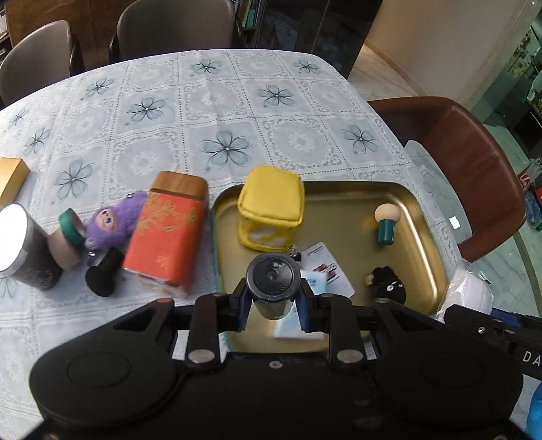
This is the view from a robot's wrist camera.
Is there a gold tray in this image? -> Yes.
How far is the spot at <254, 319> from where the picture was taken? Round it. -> Around 26 centimetres.
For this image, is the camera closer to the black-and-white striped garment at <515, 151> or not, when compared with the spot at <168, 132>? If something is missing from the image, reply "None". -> None
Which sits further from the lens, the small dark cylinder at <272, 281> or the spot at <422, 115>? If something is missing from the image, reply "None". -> The spot at <422, 115> is further.
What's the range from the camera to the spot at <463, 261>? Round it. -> Somewhere near 36 centimetres.
